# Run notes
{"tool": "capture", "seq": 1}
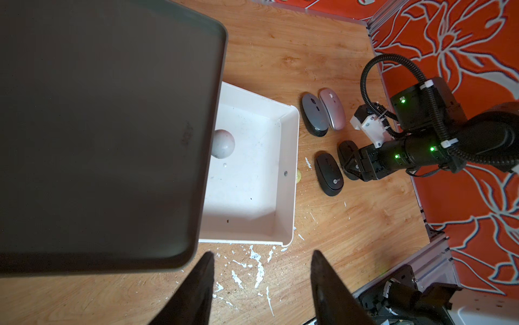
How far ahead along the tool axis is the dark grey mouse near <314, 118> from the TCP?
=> Around 37.8 centimeters
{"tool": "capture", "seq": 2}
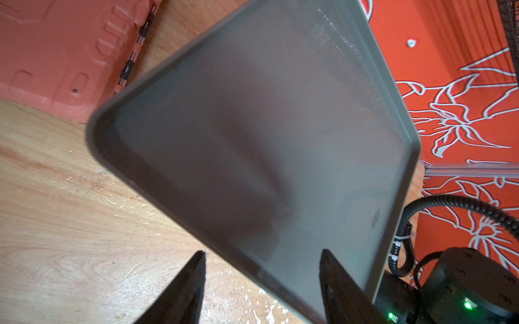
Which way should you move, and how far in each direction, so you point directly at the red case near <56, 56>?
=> 19.2 centimeters to the left / 9.1 centimeters up
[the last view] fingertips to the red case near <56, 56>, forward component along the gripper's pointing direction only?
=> Around 12.8 centimeters
